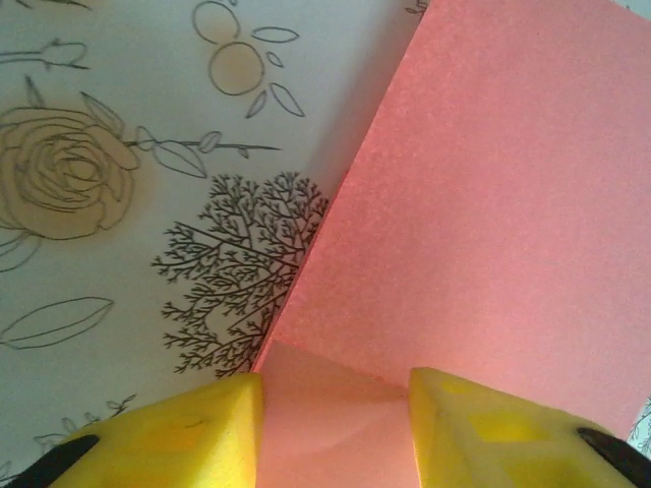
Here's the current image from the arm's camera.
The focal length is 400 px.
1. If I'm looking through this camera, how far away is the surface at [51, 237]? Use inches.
about 3.1 in
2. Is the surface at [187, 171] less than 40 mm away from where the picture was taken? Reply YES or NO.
NO
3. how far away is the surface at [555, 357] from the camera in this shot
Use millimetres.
about 122 mm
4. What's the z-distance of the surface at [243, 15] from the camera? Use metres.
about 0.089 m
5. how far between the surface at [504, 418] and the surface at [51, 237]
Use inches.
about 3.7 in
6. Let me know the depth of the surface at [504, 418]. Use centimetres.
about 7.1 cm
